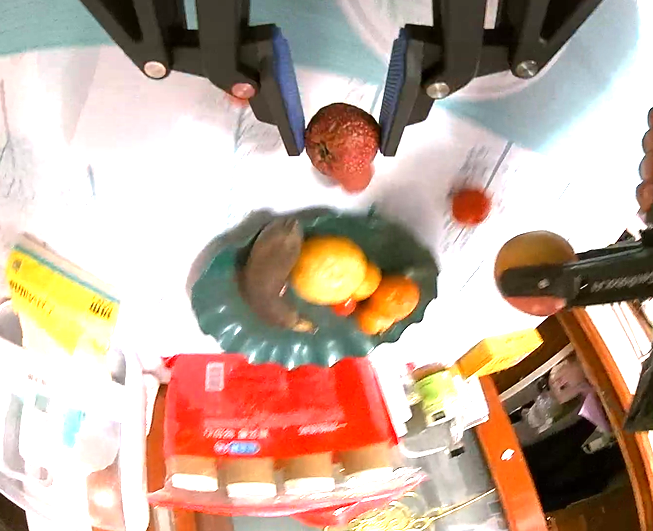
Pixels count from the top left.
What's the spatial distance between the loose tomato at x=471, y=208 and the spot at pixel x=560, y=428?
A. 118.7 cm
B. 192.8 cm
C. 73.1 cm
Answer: B
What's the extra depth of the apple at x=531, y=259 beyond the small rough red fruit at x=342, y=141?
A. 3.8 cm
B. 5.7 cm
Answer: B
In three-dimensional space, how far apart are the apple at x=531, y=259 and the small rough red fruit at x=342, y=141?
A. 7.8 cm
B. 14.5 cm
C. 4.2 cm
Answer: B
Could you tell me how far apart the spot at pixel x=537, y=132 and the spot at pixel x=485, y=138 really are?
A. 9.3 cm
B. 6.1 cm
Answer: B
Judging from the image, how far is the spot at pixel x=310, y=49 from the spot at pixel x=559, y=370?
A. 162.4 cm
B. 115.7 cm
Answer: A
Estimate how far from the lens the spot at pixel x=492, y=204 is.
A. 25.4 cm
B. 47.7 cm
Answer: A
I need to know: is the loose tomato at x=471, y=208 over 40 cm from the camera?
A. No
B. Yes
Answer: A
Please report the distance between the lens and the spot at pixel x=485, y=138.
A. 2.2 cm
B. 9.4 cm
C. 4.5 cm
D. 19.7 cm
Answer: D
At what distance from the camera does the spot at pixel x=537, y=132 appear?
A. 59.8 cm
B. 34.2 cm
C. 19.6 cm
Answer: C
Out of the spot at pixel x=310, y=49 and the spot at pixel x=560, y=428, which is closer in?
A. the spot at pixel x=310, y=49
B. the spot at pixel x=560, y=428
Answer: A
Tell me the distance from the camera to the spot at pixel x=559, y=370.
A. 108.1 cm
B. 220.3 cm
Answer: A
